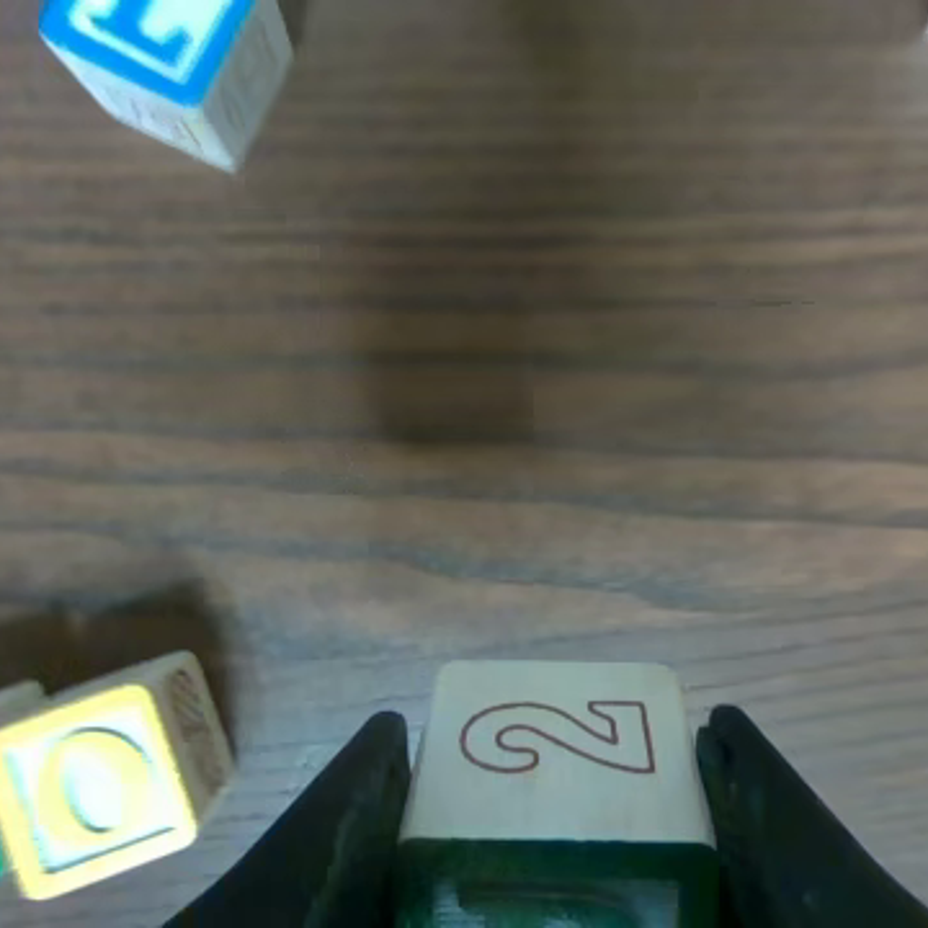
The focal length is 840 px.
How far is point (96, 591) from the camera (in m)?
0.17
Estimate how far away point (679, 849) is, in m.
0.07
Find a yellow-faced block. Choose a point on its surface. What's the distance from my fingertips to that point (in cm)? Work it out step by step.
Where the fingertips would meet: pixel (531, 761), depth ≈ 9.5 cm
Yellow-faced block: pixel (106, 772), depth ≈ 14.0 cm
Forward = object depth - fingertip depth = 14.0 - 9.5 = 4.5 cm
Right of the fingertips ≈ -7.2 cm
Down from the fingertips ≈ 1.8 cm
Straight-line distance = √(forward² + right² + down²) = √(4.5² + (-7.2)² + 1.8²) = 8.7 cm
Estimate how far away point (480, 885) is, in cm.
7.3
